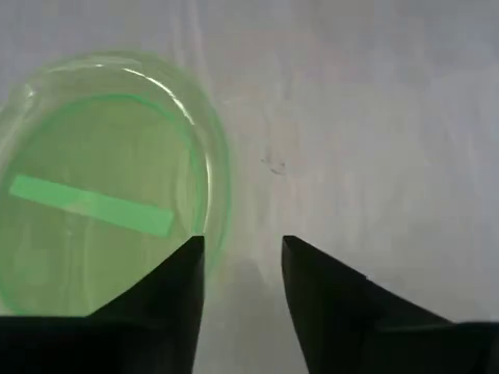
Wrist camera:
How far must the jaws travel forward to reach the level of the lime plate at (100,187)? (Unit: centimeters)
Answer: 5.6 cm
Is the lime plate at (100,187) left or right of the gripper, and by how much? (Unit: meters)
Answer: left 0.063 m
